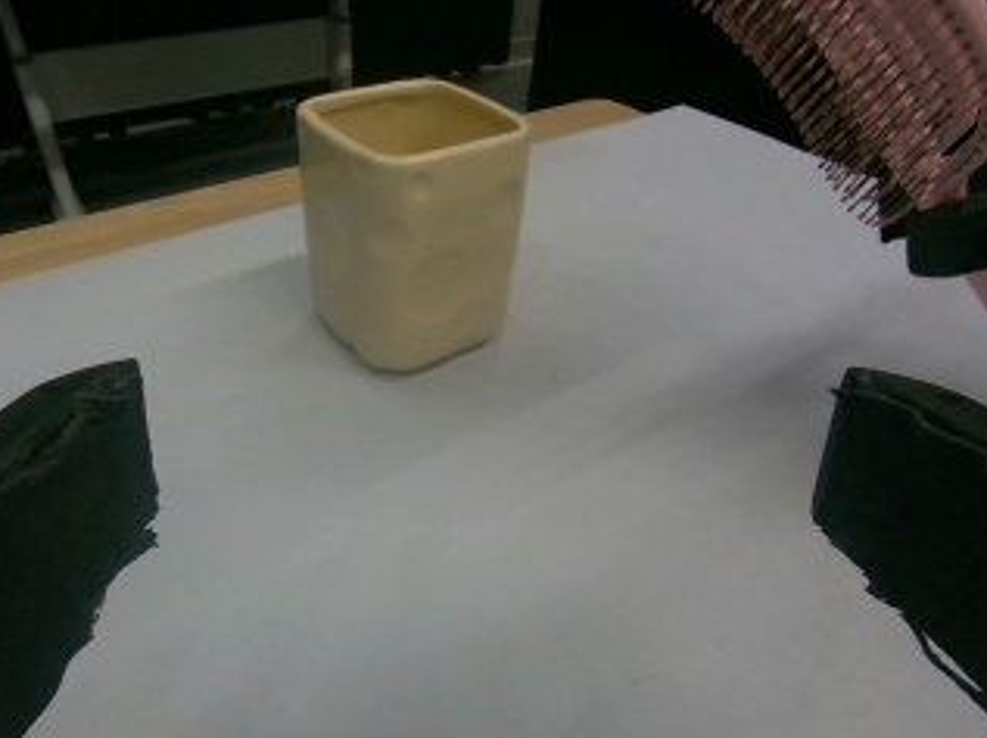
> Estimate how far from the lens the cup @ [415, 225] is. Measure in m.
0.270m.
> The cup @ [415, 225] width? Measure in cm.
9.8cm.
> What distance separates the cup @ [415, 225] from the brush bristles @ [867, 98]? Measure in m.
0.152m.
